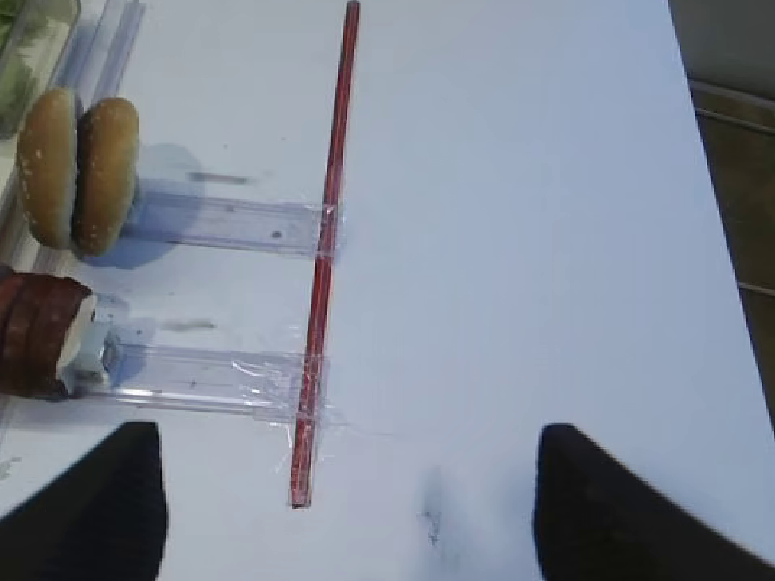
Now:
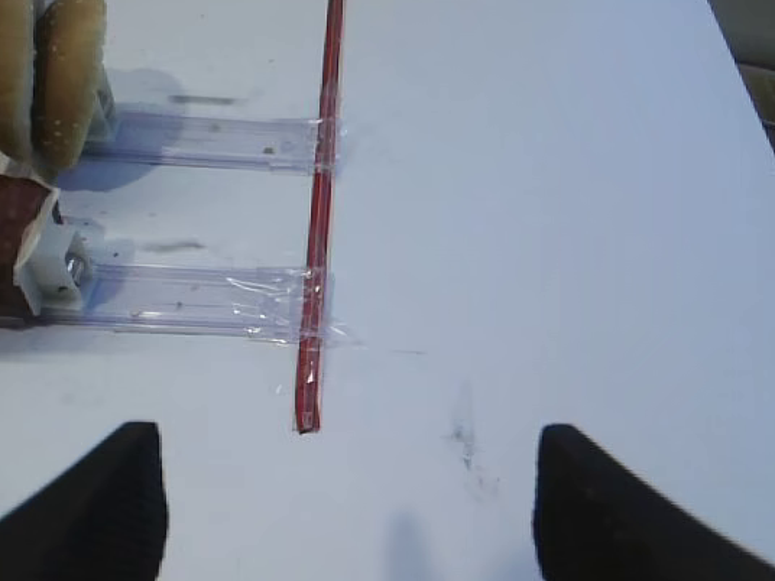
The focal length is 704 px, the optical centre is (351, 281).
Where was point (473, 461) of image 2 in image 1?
[439, 539]
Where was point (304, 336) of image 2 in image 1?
[300, 418]
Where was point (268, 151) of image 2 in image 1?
[276, 234]
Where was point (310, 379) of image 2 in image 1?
[304, 458]
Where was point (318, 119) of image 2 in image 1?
[323, 204]
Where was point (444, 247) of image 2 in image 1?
[427, 336]
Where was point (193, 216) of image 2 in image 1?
[207, 296]
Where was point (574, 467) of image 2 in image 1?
on the gripper
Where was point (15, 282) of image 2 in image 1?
[56, 376]
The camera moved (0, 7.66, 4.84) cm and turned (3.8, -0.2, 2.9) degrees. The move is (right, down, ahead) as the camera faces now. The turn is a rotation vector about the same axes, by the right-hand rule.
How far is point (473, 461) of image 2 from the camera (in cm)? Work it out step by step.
In image 1: (439, 539)
Lens distortion: small
With the camera's turn undone = (439, 539) rotated by (-3.8, 0.2, -2.9) degrees = (458, 588)
Parallax in y = 588 − 461 = 127 px
Pixels from centre = 588 − 281 = 307 px
Depth = (focal length × move down − pixels from centre × move ahead) / parallax = (704 × 7.66 − 307 × 4.84) / 127 = (5392.64 − 1485.88) / 127 = 3906.76 / 127 = 30.8 cm
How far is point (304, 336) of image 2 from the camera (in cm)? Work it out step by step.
In image 1: (300, 418)
Lens distortion: small
With the camera's turn undone = (300, 418) rotated by (-3.8, 0.2, -2.9) degrees = (310, 470)
Parallax in y = 470 − 336 = 134 px
Pixels from centre = 470 − 281 = 189 px
Depth = (focal length × move down − pixels from centre × move ahead) / parallax = (704 × 7.66 − 189 × 4.84) / 134 = (5392.64 − 914.76) / 134 = 4477.88 / 134 = 33.4 cm
